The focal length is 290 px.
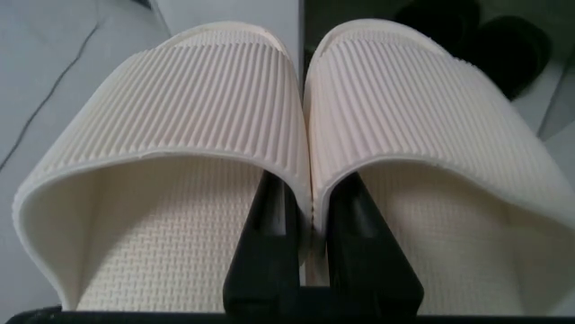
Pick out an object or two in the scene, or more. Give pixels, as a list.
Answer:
- cream slippers [207,117]

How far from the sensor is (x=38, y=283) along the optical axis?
2.299 feet

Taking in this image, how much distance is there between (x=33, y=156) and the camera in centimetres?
91.1
